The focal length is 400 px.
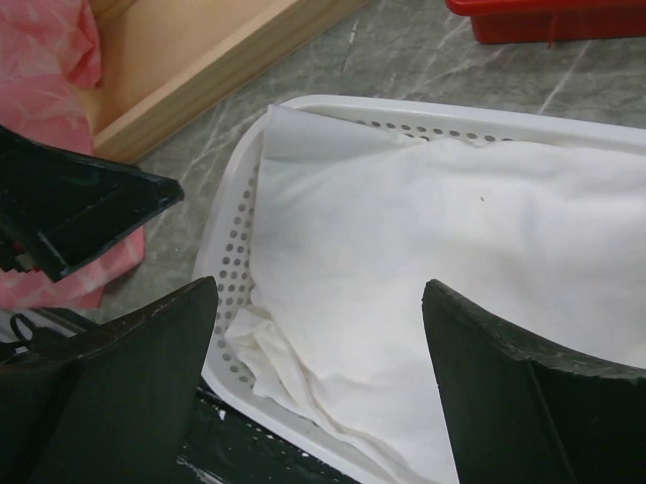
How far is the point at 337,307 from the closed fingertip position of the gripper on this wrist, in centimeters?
14.8

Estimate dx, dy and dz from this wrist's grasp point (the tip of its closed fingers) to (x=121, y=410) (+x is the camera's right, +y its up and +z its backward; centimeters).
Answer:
(-4.0, -1.8, 6.5)

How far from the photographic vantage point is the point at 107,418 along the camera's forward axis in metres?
0.079

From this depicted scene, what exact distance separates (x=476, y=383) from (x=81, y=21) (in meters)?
0.610

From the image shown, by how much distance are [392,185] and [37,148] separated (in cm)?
20.8

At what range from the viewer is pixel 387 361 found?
0.264 metres

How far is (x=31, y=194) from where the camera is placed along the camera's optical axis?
19.0 cm

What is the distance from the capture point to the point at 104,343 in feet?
0.281

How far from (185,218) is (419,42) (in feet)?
1.001

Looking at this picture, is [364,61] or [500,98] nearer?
[500,98]

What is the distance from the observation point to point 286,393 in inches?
11.49

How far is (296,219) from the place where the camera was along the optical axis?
319mm

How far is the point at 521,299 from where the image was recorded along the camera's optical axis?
0.235 meters

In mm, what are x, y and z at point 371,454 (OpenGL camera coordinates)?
(27, -138, -254)

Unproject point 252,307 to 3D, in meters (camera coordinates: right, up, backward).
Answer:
(-0.067, -0.058, -0.340)

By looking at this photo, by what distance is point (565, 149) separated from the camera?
0.762ft

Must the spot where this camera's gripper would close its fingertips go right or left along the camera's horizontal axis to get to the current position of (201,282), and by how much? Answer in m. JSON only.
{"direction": "left", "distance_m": 0.040}

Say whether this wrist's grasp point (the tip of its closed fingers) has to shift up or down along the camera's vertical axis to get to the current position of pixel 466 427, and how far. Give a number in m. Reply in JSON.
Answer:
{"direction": "down", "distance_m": 0.029}

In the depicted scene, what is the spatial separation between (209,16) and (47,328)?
449 millimetres

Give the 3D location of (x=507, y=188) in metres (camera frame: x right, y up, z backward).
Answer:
(0.111, 0.033, -0.249)

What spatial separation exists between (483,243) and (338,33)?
0.272 meters

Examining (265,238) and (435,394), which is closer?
(435,394)

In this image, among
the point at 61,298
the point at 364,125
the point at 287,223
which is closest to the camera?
the point at 364,125

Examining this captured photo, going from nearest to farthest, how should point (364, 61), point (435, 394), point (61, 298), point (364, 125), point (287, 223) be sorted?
1. point (435, 394)
2. point (364, 125)
3. point (287, 223)
4. point (364, 61)
5. point (61, 298)

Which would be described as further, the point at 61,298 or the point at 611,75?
the point at 61,298

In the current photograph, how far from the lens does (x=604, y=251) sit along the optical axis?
0.222 metres

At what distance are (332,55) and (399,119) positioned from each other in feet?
0.536
